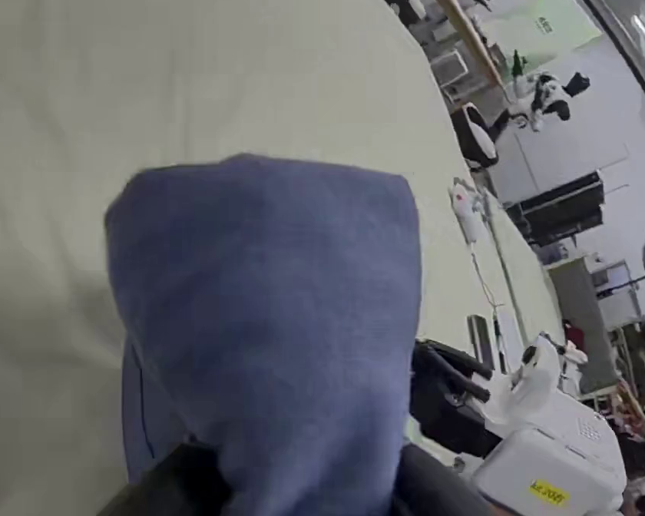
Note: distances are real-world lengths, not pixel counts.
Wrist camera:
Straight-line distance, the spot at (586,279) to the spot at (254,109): 384.6cm.
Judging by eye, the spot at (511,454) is 25.8cm from the camera.
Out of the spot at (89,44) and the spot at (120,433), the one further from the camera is the spot at (89,44).
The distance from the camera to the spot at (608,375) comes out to 303.3cm.
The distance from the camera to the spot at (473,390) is 29.4cm.
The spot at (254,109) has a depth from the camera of 42.1cm.
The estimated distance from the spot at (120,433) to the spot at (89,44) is 26.6cm.
